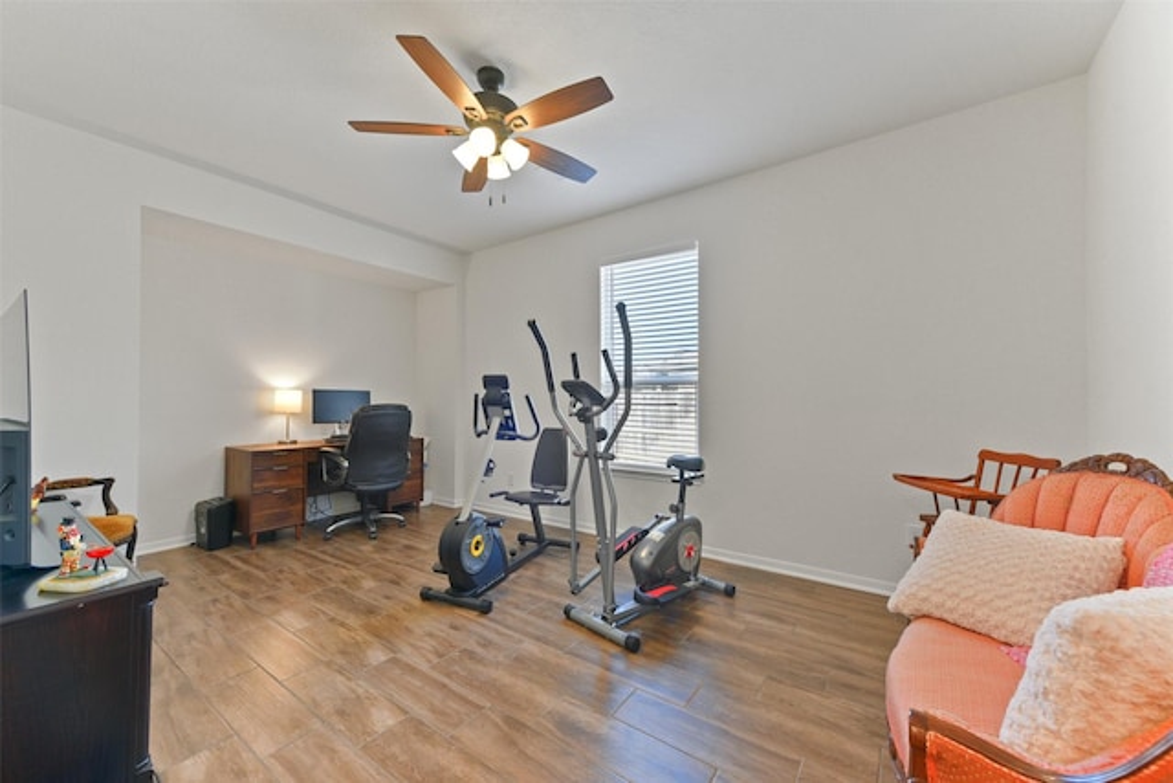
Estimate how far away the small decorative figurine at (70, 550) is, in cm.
123.7
